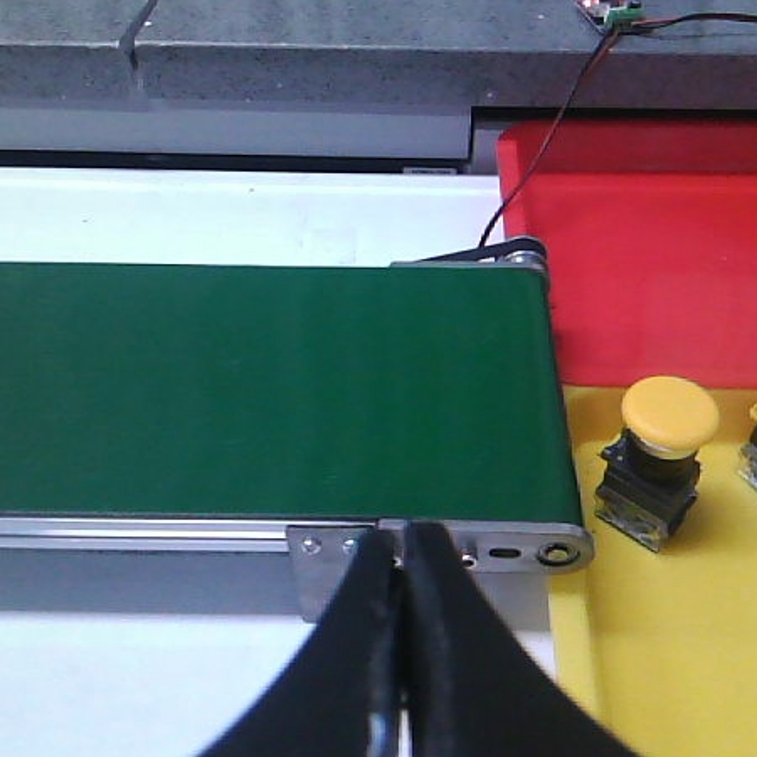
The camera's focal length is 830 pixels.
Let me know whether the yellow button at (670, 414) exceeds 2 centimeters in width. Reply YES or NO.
YES

